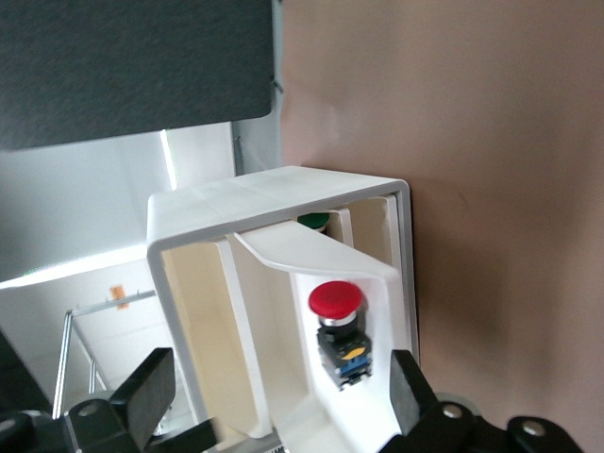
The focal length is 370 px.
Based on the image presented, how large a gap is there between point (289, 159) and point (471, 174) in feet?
1.625

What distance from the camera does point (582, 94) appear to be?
9.47 inches

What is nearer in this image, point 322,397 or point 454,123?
point 454,123

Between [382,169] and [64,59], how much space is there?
2.493 meters

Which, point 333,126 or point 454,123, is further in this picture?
point 333,126

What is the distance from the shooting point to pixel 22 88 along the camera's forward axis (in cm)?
216.7

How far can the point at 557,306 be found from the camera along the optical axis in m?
0.290

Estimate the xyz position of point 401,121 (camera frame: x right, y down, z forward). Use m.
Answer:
(0.111, -0.125, 0.418)

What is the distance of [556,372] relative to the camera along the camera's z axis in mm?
304

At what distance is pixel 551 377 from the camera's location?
31.0 centimetres

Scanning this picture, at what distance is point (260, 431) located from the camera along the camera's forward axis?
41.8cm

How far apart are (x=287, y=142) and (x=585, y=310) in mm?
616

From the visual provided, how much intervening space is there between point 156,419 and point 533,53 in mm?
324

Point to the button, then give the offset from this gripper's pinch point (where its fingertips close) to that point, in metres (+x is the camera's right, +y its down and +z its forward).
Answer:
(338, 320), offset (0.034, 0.001, 0.095)

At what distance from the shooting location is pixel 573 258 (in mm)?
271

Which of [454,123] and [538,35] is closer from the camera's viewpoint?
[538,35]

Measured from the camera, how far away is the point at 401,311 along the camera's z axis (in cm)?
23.7

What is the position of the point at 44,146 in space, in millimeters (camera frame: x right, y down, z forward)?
(-1699, -548, 2367)
